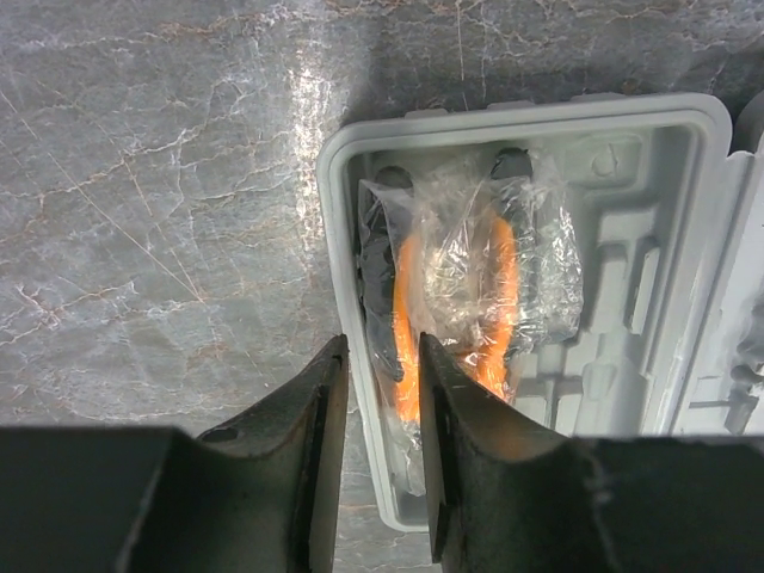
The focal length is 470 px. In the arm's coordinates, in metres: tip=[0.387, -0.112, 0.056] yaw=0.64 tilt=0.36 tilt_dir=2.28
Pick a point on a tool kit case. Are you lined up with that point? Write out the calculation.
Tool kit case: pixel (664, 357)
Spot straight below the gripper: (384, 321)
Offset right in the picture ≈ 0.106 m
Offset up in the picture ≈ -0.019 m
Picture right, in the arm's axes = (cos(yaw), sin(yaw)) = (cos(0.64), sin(0.64)) = (0.802, 0.597)
Picture up, in the arm's axes = (-sin(yaw), cos(yaw)) = (-0.597, 0.802)
Move = offset right × picture right + offset up × picture up = 0.106 × (0.802, 0.597) + (-0.019) × (-0.597, 0.802) = (0.096, 0.048) m
Target = tip + move = (0.387, -0.112) + (0.096, 0.048) = (0.483, -0.064) m
Length of the move = √(0.096² + 0.048²) = 0.107 m
Lined up (within 0.02 m)? 0.107 ≥ 0.02, so no
